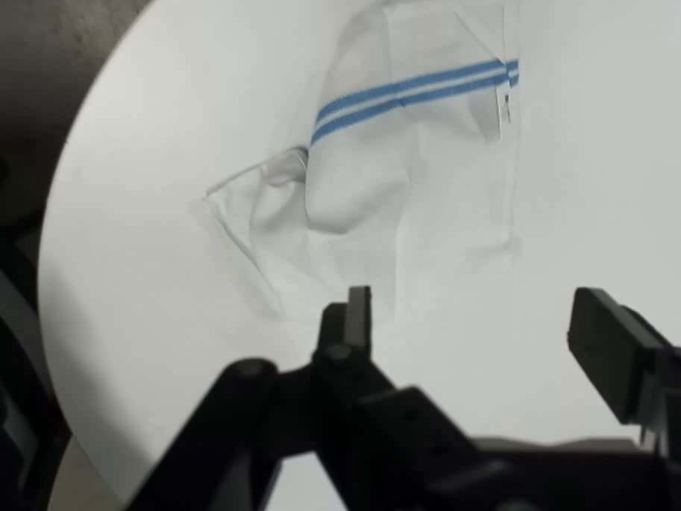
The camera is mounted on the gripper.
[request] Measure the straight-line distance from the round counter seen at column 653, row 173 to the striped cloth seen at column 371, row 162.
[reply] 0.320 m
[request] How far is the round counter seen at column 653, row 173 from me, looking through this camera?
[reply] 0.575 m
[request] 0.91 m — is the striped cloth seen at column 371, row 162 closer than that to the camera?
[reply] yes
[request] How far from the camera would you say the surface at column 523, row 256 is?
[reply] 0.592 m
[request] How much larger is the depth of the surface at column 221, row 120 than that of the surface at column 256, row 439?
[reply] 0.398 m
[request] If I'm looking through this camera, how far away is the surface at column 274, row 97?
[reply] 0.503 m
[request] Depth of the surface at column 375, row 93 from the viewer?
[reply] 0.487 m
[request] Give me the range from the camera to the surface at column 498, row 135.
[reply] 0.512 m
